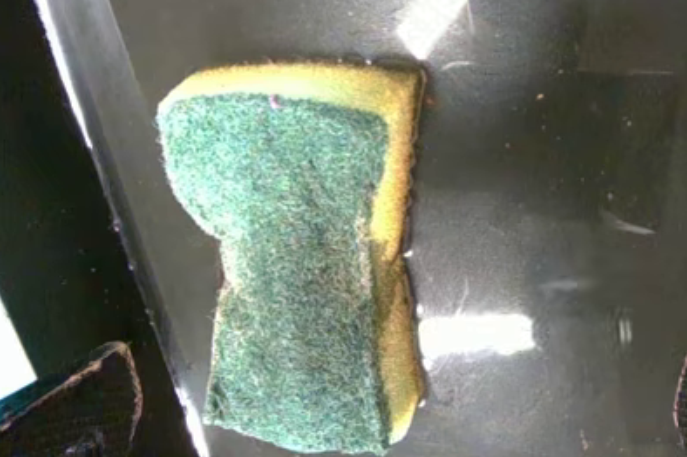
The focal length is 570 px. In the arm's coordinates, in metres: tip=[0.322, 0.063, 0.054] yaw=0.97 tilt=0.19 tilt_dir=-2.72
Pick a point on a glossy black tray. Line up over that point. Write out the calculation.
Glossy black tray: at (584, 119)
Going straight down, the gripper lands at: (440, 234)
Gap right in the image ~ 0.033 m
Gap up in the image ~ 0.033 m
Image right, in the arm's axes = (cos(yaw), sin(yaw)) = (cos(0.97), sin(0.97)) = (0.565, 0.825)
Image up, in the arm's axes = (-sin(yaw), cos(yaw)) = (-0.825, 0.565)
Move = gap right * image right + gap up * image up = 0.033 * (0.565, 0.825) + 0.033 * (-0.825, 0.565) = (-0.009, 0.046) m
Goal = tip + move = (0.322, 0.063) + (-0.009, 0.046) = (0.313, 0.109) m
Length of the move = sqrt((-0.009)**2 + 0.046**2) = 0.047 m
Lined up before moving (within 0.02 m)? 0.047 >= 0.02, so no
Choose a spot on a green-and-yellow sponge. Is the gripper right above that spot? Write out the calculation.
Green-and-yellow sponge: at (307, 276)
Going straight down, the gripper lands at: (440, 234)
Gap right in the image ~ -0.027 m
Gap up in the image ~ -0.001 m
Image right, in the arm's axes = (cos(yaw), sin(yaw)) = (cos(0.97), sin(0.97)) = (0.565, 0.825)
Image up, in the arm's axes = (-sin(yaw), cos(yaw)) = (-0.825, 0.565)
Move = gap right * image right + gap up * image up = -0.027 * (0.565, 0.825) + (-0.001) * (-0.825, 0.565) = (-0.014, -0.023) m
Goal = tip + move = (0.322, 0.063) + (-0.014, -0.023) = (0.308, 0.040) m
Length of the move = sqrt((-0.014)**2 + (-0.023)**2) = 0.027 m
Lined up (within 0.02 m)? 0.027 >= 0.02, so no
